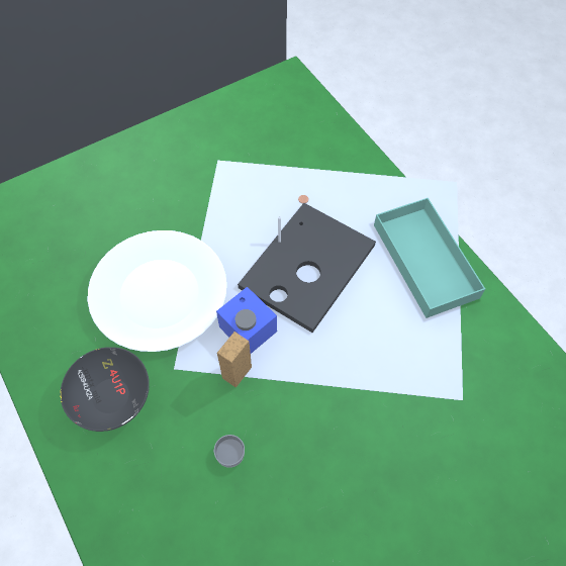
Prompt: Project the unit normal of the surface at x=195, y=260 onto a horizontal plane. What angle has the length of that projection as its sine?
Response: about 21 deg

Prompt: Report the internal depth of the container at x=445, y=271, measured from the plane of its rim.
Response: about 3.1 centimetres

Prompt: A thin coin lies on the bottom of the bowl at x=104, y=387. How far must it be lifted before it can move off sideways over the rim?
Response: about 3.7 centimetres

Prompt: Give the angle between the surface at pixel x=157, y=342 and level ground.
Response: about 23 deg

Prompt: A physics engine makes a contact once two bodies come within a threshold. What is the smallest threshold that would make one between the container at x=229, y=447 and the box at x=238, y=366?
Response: about 7.9 centimetres

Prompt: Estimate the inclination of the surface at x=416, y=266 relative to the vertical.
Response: about 90 deg

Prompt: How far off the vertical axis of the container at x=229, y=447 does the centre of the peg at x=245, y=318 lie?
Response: about 18.9 centimetres

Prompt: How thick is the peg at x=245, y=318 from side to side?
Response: about 3.2 centimetres

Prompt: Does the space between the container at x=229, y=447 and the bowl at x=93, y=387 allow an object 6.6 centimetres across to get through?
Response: yes

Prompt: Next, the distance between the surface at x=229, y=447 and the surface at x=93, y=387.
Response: about 23.5 centimetres

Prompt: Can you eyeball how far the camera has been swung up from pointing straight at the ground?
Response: about 29 deg

